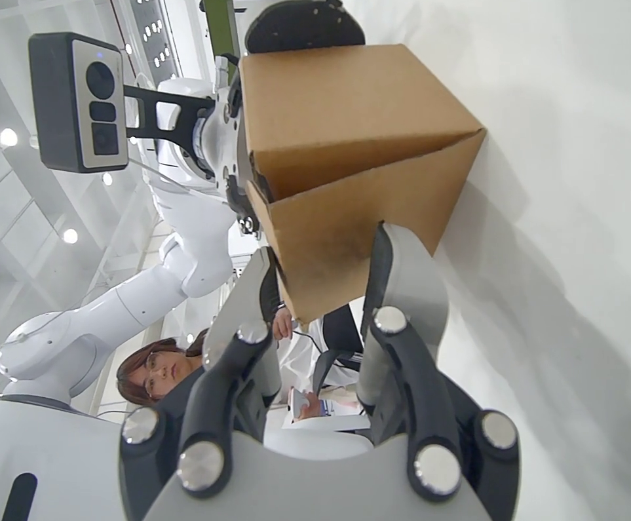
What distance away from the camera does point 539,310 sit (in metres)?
0.09

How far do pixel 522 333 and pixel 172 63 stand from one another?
25.056 feet

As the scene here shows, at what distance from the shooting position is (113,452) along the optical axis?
39.6 centimetres

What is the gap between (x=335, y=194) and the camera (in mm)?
99

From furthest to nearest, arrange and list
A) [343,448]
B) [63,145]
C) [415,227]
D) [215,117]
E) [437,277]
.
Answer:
[343,448] > [215,117] > [63,145] > [415,227] > [437,277]

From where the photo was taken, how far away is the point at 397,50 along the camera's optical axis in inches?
5.38

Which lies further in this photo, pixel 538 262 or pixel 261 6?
pixel 261 6

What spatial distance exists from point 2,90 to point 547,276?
19.415 feet

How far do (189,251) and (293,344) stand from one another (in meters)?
0.55

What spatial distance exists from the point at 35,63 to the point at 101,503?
0.43 meters

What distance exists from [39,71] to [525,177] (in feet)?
0.71

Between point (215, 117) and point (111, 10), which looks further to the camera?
point (111, 10)

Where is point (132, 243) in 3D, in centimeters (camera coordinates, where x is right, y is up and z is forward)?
(-338.4, 33.4, 586.6)

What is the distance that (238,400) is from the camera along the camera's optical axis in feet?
0.25

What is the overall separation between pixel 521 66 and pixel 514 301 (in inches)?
2.78

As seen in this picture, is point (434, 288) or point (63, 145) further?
point (63, 145)

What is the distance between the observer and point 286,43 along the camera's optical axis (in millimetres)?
136

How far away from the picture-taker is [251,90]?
0.12m

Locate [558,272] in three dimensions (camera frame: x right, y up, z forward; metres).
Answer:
(0.065, -0.003, 0.078)

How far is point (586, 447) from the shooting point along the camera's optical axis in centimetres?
7.7

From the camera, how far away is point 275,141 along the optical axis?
98mm

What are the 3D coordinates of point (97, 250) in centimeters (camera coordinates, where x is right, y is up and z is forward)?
(-357.2, 18.5, 519.6)

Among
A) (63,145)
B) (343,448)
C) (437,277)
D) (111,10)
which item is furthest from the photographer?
(111,10)
